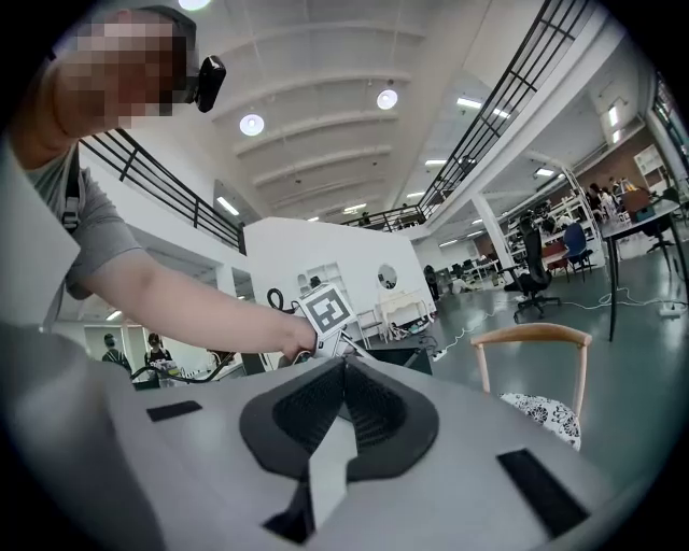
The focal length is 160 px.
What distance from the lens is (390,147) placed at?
204.48 inches

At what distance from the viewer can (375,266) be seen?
3.479 meters

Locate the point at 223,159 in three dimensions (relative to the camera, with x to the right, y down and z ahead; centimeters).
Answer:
(-320.8, -313.8, 315.6)

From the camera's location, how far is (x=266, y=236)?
3571 millimetres

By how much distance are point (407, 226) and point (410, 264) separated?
3014 millimetres

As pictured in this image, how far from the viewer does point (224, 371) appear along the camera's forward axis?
1.778 metres

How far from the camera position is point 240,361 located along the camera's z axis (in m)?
2.275

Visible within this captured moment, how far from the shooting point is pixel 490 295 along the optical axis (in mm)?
2968

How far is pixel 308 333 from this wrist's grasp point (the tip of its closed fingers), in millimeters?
169

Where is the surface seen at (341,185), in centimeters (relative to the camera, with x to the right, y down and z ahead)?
(-12.3, -396.9, 643.8)

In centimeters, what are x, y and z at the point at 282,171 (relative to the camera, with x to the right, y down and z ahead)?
(-218.4, -375.6, 494.8)

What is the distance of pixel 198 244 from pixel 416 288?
4183 mm

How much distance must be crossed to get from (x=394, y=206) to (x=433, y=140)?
11.029ft

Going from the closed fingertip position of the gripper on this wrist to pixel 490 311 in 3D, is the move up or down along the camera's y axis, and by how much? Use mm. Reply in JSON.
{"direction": "down", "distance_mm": 488}

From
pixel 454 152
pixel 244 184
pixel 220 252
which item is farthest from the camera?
pixel 244 184

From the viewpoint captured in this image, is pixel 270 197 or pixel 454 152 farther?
pixel 270 197

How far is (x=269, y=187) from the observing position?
537.0 cm

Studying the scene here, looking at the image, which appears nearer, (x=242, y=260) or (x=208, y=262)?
(x=208, y=262)

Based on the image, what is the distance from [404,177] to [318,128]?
3.485 metres

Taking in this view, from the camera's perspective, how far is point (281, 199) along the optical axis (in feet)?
20.256

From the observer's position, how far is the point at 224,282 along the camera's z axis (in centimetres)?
252.7

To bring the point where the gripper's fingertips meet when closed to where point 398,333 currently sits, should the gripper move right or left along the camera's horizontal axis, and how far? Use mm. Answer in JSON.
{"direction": "right", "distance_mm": 952}

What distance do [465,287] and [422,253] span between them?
81.57 inches

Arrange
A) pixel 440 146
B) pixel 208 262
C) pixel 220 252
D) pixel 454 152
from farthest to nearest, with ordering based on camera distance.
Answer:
1. pixel 440 146
2. pixel 454 152
3. pixel 220 252
4. pixel 208 262

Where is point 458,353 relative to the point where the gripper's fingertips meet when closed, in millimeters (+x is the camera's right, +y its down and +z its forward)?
(1223, 757, 1347)

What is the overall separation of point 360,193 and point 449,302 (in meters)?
6.194

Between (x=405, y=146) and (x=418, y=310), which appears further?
(x=405, y=146)
